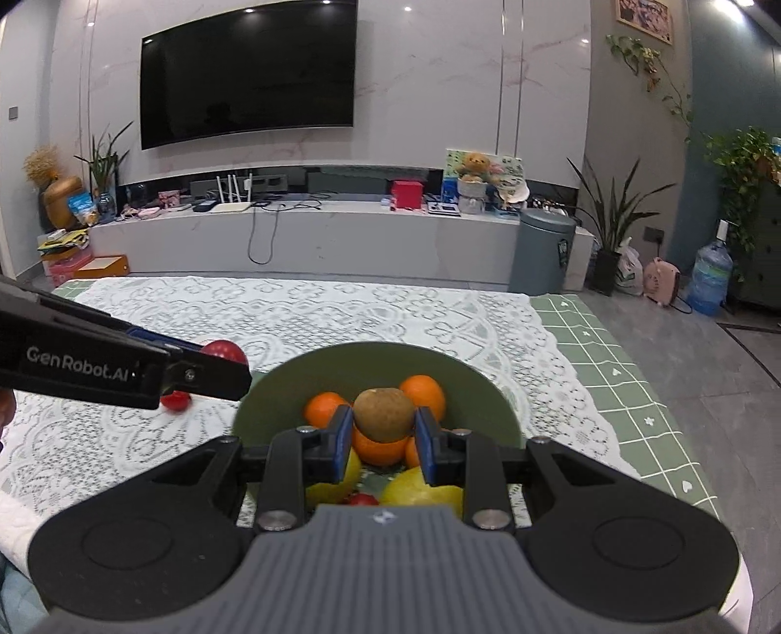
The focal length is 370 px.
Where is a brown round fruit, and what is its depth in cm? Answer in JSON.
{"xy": [383, 412], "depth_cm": 14.4}
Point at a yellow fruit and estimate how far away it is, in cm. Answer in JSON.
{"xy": [408, 489], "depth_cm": 21.8}
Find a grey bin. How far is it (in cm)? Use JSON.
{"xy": [543, 245], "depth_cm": 136.0}
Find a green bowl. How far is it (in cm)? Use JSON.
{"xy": [348, 368], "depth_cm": 31.9}
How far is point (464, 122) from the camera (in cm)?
156.3
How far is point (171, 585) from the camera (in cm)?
3.6
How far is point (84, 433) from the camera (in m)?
0.287
